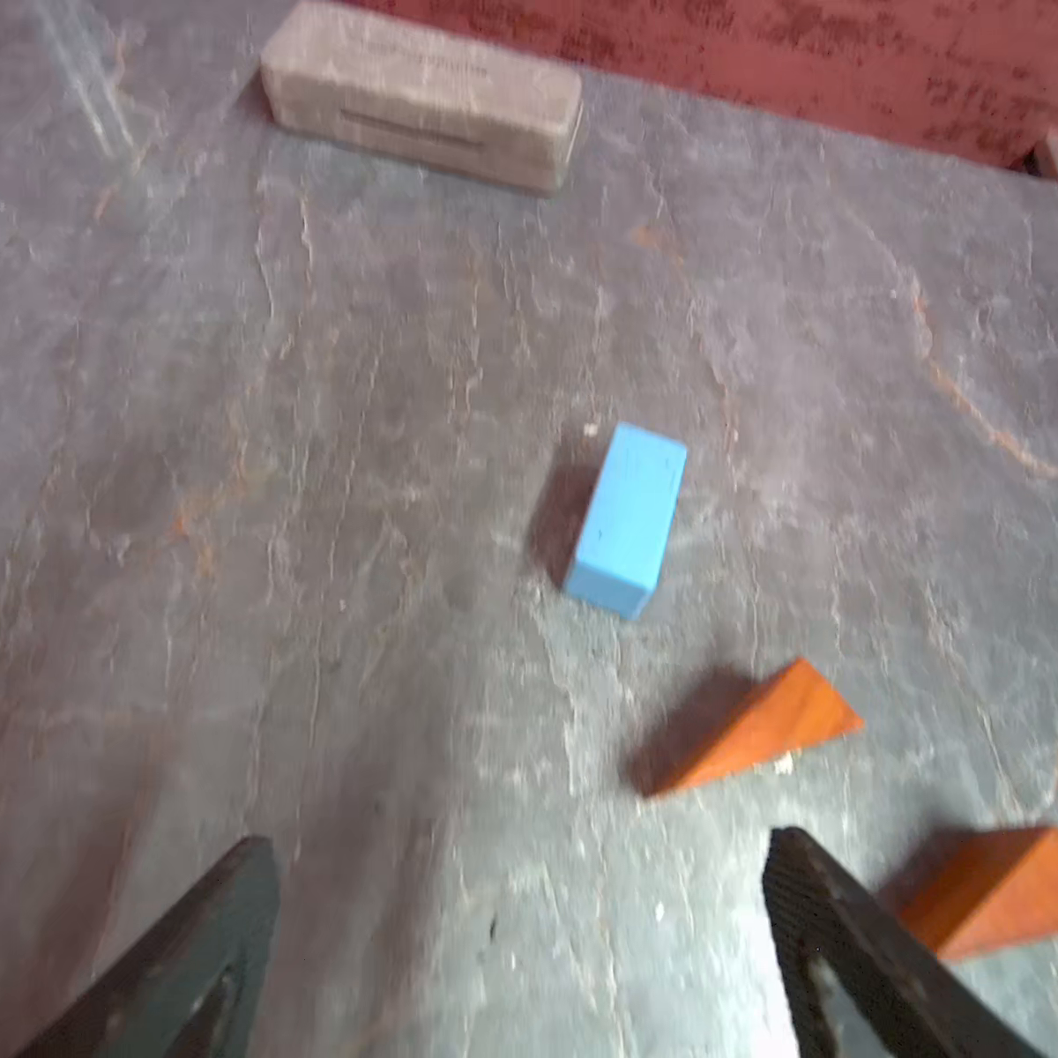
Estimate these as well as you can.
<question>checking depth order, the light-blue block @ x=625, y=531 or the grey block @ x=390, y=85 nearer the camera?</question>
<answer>the light-blue block</answer>
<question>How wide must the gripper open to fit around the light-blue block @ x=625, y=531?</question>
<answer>0.028 meters</answer>
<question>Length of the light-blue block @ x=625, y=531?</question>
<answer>0.063 meters</answer>
